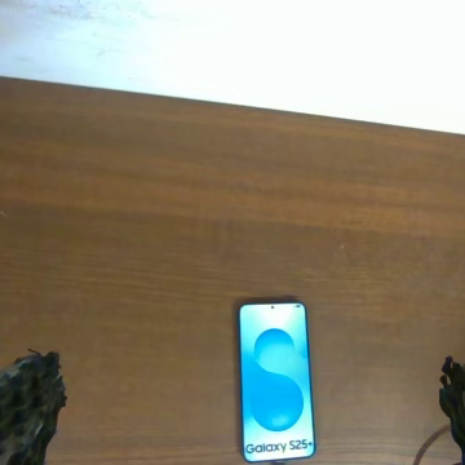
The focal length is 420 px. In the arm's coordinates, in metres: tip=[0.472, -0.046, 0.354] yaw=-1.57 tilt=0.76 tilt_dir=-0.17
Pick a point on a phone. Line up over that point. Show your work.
Phone: at (277, 385)
Where the gripper would land: (201, 362)
Error right in the image ≈ 0.079 m
Error up in the image ≈ -0.022 m
Image right, in the arm's axes = (cos(yaw), sin(yaw)) = (cos(-1.57), sin(-1.57)) = (0.001, -1.000)
Image up, in the arm's axes = (-sin(yaw), cos(yaw)) = (1.000, 0.001)
Move = error right · image right + error up · image up = 0.079 · (0.001, -1.000) + (-0.022) · (1.000, 0.001) = (-0.022, -0.079) m
New position = tip + move = (0.472, -0.046) + (-0.022, -0.079) = (0.450, -0.125) m
Length of the move = √((-0.022)² + (-0.079)²) = 0.082 m
Lined up already (within 0.02 m)? 0.082 ≥ 0.02, so no
